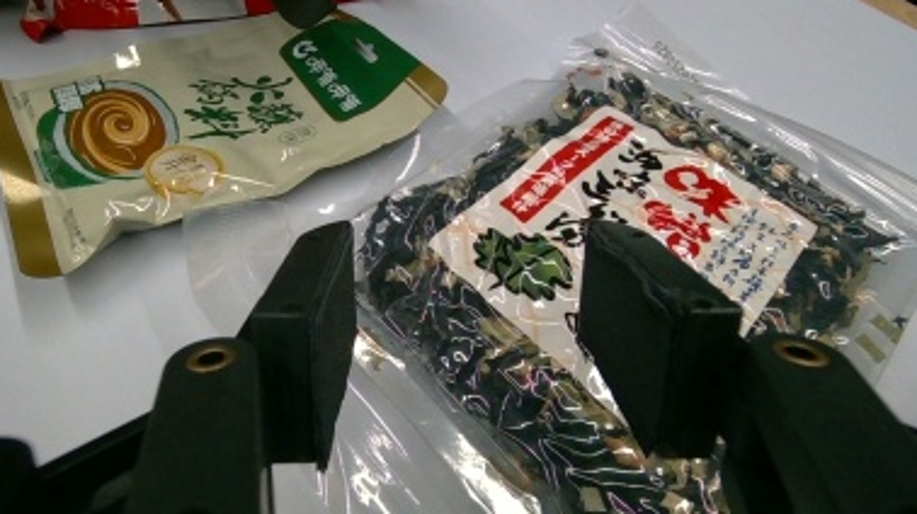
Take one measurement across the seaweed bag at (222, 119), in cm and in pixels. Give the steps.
Real span ≈ 18.7 cm
Opposite edges: (1, 180), (422, 65)
Apparent span = √((422 - 1)² + (180 - 65)²) = 436 px
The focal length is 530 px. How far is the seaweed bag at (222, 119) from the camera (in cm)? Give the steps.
Depth = focal length · real span / apparent span = 530 · 18.7 / 436 = 22.7 cm
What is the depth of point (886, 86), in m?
0.28
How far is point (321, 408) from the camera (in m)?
0.07
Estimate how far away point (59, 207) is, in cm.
20.6
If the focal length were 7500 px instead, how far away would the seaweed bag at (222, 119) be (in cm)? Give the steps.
Depth = focal length · real span / apparent span = 7500 · 18.7 / 436 = 321.7 cm
